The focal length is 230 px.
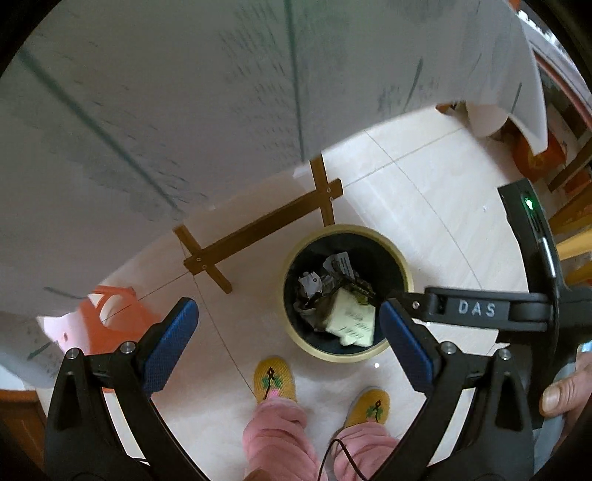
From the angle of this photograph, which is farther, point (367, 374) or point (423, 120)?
point (423, 120)

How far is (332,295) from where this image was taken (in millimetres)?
501

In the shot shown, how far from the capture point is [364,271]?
53.7cm

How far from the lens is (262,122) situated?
106 mm

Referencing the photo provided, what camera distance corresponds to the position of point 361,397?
1.694 ft

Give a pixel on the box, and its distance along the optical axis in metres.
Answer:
[352,322], 0.446 metres

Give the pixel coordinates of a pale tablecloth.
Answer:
[185, 111]

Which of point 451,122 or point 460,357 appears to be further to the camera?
point 451,122

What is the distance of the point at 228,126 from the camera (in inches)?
3.82

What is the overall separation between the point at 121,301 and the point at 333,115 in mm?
918

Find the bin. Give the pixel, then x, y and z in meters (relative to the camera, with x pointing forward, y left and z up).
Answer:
(403, 266), at (0.407, -0.221, -0.067)

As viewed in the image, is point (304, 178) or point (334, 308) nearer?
point (334, 308)

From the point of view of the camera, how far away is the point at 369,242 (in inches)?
18.06

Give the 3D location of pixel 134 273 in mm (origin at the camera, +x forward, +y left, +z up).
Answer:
(712, 594, -154)

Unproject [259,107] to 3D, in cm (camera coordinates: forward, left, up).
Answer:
(9.6, 1.5, 5.9)

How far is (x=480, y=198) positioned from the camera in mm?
789

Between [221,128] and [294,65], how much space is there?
4.5 cm

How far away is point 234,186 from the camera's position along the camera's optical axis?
145 millimetres

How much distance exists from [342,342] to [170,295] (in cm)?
57.6

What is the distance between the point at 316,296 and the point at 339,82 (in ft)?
1.534
